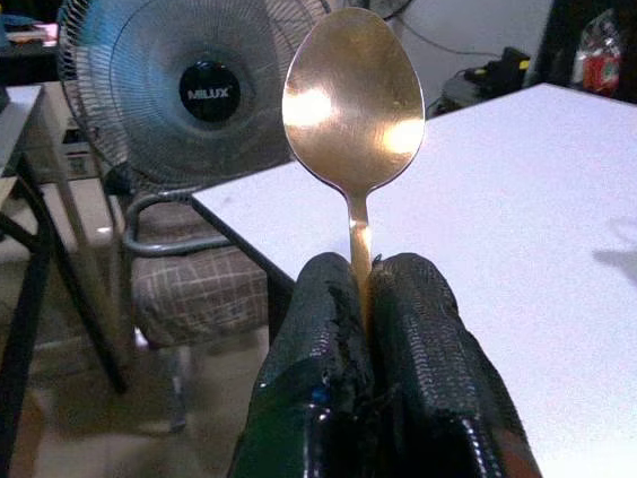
Q: Compute the norm of the vector from pixel (154, 42) to the gold-toned spoon at (354, 97).
A: Approx. 66.9 centimetres.
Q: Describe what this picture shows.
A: Two dark gripper fingers hold a gold-toned spoon upright beside a white tabletop, with a fan and a chair with a checked seat in the background.
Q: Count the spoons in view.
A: One spoon.
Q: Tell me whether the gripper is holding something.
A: Yes, something is held between its two fingers.
